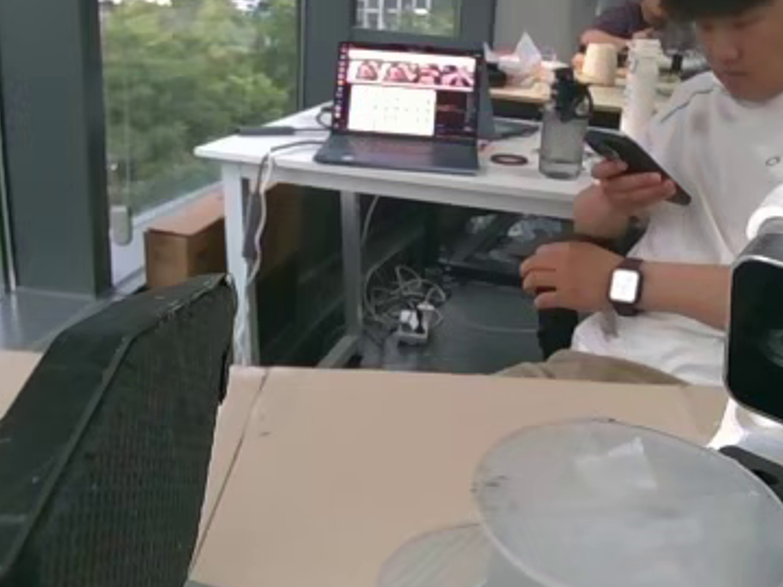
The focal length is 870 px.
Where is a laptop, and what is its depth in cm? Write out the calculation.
Position in the image: (404, 110)
Endpoints: (335, 103), (477, 112)
Apparent size = √((477 - 335)² + (112 - 103)²) = 142 px
True size ≈ 25.8 cm
Distance = focal length · true size / apparent size = 870 · 25.8 / 142 = 158.1 cm
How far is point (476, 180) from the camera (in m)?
1.40
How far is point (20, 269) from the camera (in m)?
1.36
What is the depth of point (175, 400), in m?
0.08
